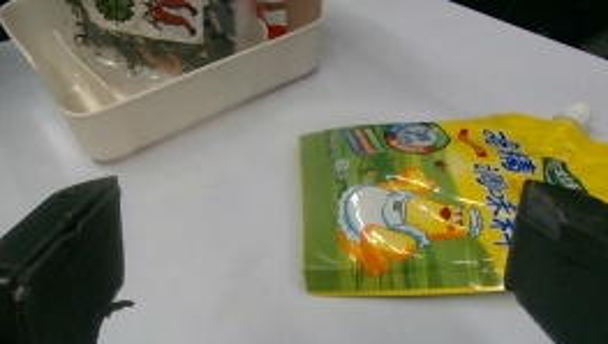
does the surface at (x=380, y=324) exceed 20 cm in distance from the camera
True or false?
true
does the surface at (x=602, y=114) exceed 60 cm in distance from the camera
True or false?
false
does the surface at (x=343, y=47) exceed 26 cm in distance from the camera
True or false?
true
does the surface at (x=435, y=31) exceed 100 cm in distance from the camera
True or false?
false
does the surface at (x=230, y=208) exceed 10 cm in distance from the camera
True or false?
true
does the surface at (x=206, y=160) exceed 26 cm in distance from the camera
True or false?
true
